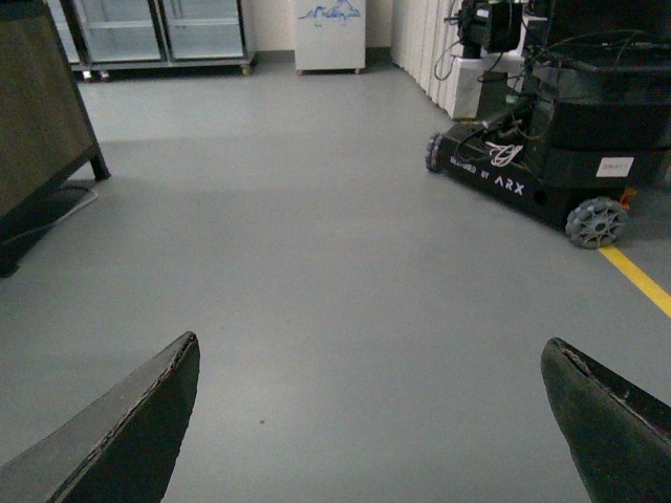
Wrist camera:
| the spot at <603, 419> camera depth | 7.9 centimetres |
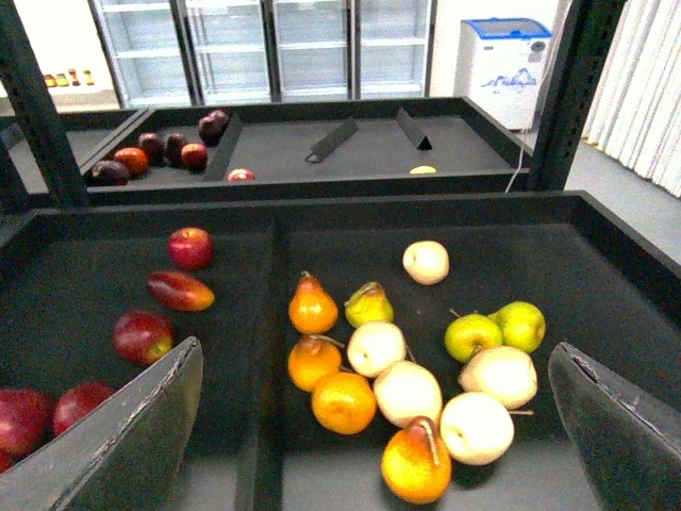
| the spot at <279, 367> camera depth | 58.9 centimetres |
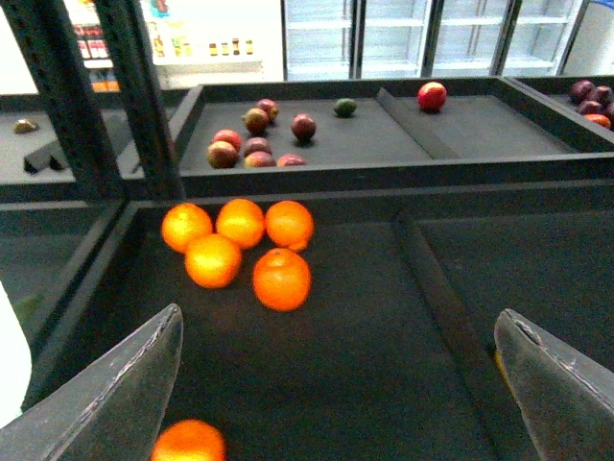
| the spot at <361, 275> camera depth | 68.3 centimetres |
